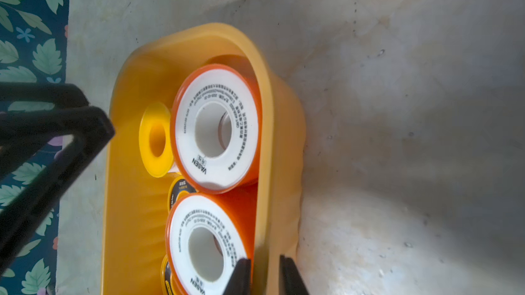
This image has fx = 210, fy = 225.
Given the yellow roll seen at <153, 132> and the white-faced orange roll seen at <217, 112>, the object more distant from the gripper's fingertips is the yellow roll.
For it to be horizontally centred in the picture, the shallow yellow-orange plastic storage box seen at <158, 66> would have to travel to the right.
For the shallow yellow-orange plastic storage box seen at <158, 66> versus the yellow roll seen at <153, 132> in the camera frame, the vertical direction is up.
